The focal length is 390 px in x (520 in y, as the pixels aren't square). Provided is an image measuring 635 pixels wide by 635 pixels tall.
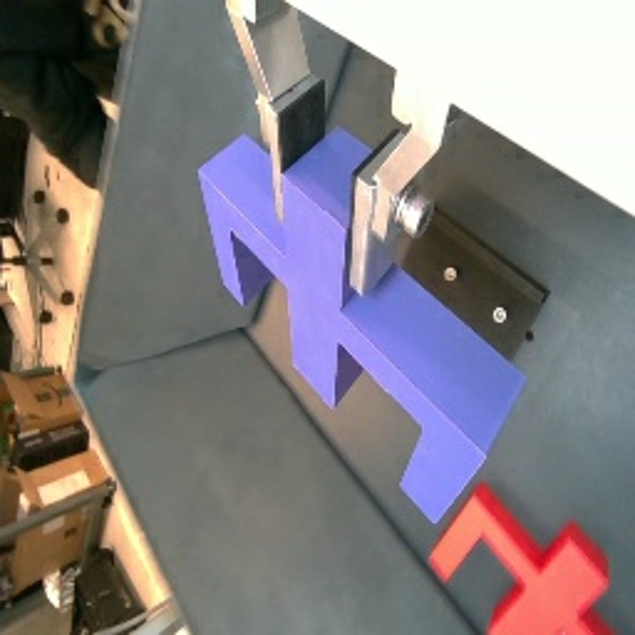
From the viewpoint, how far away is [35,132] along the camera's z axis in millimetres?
674

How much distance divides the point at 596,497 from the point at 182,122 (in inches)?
18.44

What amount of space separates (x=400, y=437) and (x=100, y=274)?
37.3 centimetres

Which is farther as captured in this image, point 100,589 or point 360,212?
point 100,589

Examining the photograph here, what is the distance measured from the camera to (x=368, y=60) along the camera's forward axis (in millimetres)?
401

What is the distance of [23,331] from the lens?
325.7 cm

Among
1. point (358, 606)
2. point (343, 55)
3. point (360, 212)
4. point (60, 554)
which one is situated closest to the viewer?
point (360, 212)

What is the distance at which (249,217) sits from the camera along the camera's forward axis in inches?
6.89

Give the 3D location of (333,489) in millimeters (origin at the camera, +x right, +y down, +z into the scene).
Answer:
(26, 144, 428)

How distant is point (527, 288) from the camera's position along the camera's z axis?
11.17 inches

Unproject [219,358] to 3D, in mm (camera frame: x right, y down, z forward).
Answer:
(-121, 41, 513)

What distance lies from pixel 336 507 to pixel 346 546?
32 millimetres

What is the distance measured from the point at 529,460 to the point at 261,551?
27.0 cm

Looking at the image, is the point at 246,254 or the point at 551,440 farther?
the point at 551,440

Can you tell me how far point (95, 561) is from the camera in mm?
2335

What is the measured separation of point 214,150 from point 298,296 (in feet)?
1.042

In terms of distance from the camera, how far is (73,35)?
2.048 ft

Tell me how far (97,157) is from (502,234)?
0.695 meters

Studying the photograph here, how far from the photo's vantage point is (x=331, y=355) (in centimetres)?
17.0

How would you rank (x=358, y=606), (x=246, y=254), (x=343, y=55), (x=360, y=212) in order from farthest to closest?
(x=343, y=55) → (x=358, y=606) → (x=246, y=254) → (x=360, y=212)

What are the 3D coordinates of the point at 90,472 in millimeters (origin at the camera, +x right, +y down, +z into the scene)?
(-1237, 657, 2158)

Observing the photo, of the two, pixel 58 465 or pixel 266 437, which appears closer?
pixel 266 437

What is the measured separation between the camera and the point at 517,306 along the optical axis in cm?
32.5
